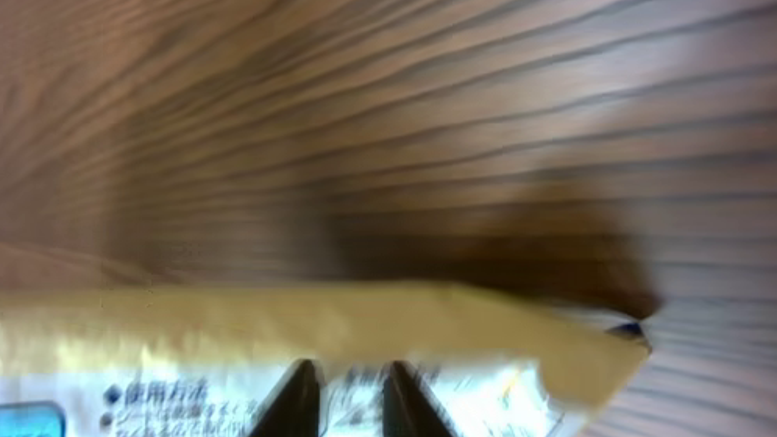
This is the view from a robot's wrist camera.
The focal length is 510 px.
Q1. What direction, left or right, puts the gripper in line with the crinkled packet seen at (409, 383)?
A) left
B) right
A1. B

